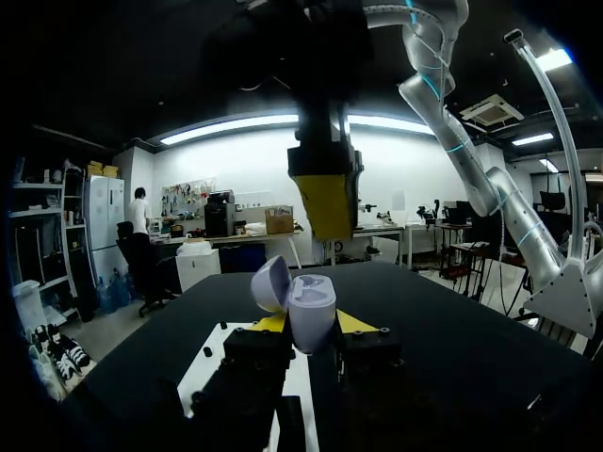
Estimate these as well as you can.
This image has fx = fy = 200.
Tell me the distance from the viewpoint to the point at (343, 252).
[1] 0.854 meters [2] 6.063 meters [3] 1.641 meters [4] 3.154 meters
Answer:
[4]
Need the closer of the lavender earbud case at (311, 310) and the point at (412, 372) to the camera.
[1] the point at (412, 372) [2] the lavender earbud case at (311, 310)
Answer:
[2]
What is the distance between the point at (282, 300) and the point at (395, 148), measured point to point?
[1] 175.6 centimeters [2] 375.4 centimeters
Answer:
[2]
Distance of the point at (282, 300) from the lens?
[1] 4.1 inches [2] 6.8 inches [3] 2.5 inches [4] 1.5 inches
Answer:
[1]
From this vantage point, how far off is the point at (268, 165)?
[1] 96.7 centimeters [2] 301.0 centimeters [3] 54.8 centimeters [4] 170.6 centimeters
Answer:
[2]
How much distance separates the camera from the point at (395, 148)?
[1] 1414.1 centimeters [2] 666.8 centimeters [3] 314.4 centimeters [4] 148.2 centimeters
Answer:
[3]
